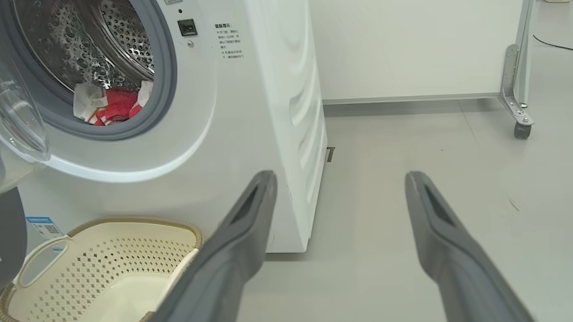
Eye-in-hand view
Operator: At what distance from the camera does the surface at 80,148 appear, in centimeters? Tell me briefly.
Robot: About 58.2 centimetres.
Operator: At what distance from the camera does the small cream perforated plastic basket at 100,285 appear, in centimeters? Tell me briefly.
Robot: About 65.0 centimetres.
Operator: At what distance from the camera does the surface at 354,113 appear, in centimeters? Tell me briefly.
Robot: About 107.8 centimetres.
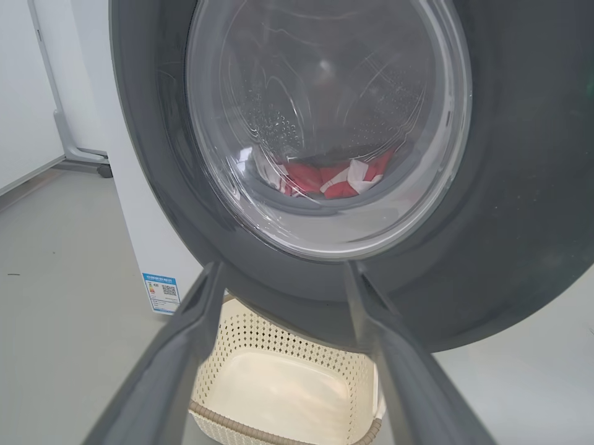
Operator: At what distance from the camera does the washing machine at 146,241 appear, in centimeters? Tell me briefly.
Robot: About 47.1 centimetres.
Operator: At what distance from the camera does the surface at 78,170 appear, in centimeters? Tell me briefly.
Robot: About 102.1 centimetres.
Operator: At what distance from the camera does the surface at 89,144 appear, in centimeters? Tell me briefly.
Robot: About 94.3 centimetres.
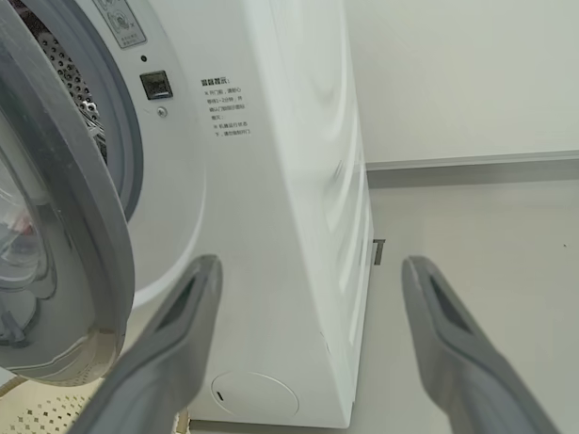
Operator: At what distance from the camera does the white washing machine at 294,171 appear, in centimeters? Tell me briefly.
Robot: About 35.8 centimetres.
Operator: At what distance from the camera does the surface at 388,230 appear, in centimeters? Tell me briefly.
Robot: About 88.0 centimetres.
Operator: At what distance from the camera does the surface at 119,217 appear, in centimeters? Tell me briefly.
Robot: About 26.6 centimetres.
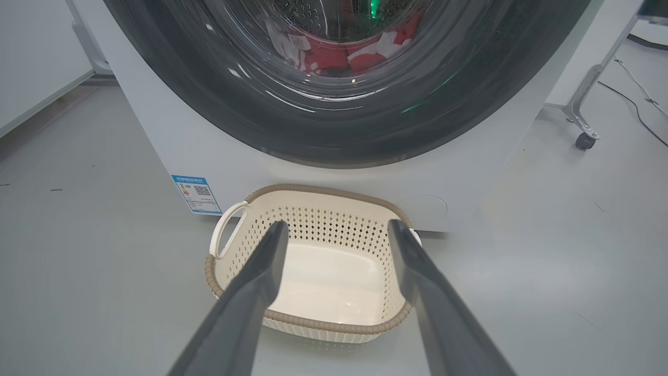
Operator: At what distance from the camera does the surface at 446,307 appear, in centimeters? Tell me briefly.
Robot: About 6.2 centimetres.
Operator: At what distance from the camera does the black-rimmed door at 334,131 appear, in centimeters? Tell me briefly.
Robot: About 30.7 centimetres.
Operator: At what distance from the camera does the surface at 387,62 appear, in centimeters? Tell me briefly.
Robot: About 30.1 centimetres.
